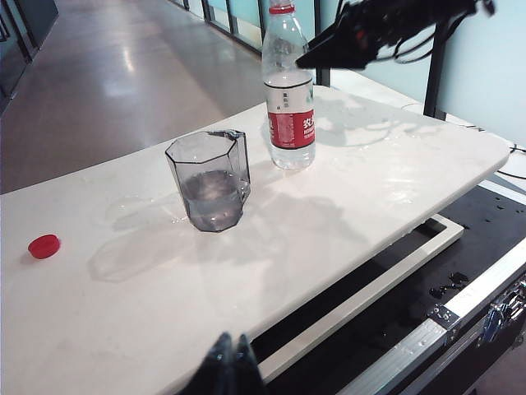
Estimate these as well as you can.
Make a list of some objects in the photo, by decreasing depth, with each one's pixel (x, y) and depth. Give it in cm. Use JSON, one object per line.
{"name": "plastic water bottle", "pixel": [289, 95], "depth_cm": 48.8}
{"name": "red bottle cap", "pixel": [43, 247], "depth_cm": 44.7}
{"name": "clear plastic cup", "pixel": [210, 170], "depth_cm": 39.9}

